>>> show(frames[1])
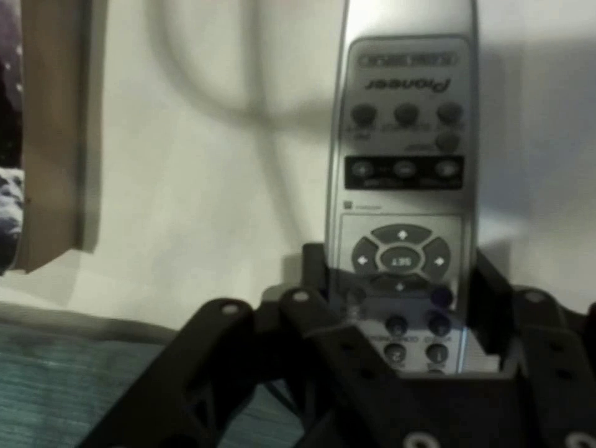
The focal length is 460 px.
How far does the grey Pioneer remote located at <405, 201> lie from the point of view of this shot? About 5.3 inches.
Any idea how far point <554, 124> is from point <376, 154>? Approximately 2.3 inches.
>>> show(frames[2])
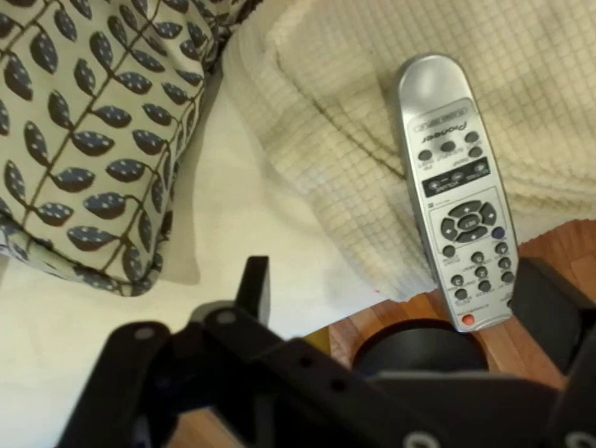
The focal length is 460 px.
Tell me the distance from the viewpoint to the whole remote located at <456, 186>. I'd say 9.4 inches.
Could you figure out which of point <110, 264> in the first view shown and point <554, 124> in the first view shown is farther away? point <110, 264> in the first view shown
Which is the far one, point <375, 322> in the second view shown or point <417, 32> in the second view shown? Point <375, 322> in the second view shown, by depth.
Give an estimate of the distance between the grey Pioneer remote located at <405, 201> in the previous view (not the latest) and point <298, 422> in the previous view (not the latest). Best guess: 3.4 inches.
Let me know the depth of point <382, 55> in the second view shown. 10.1 inches.
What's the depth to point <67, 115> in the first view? It's roughly 5.9 inches from the lens.
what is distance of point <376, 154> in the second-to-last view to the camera Point <376, 154> in the second-to-last view sits about 5.2 inches away.
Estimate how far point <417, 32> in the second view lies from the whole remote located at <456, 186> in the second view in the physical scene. Best guess: 3.5 inches.
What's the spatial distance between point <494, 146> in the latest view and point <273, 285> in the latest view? 6.1 inches or so.
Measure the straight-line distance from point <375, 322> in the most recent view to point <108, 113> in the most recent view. Straight line: 38.4 inches.
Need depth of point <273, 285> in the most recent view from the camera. 11.5 inches, roughly.
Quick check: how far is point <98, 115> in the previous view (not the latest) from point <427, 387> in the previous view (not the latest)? That's roughly 5.4 inches.
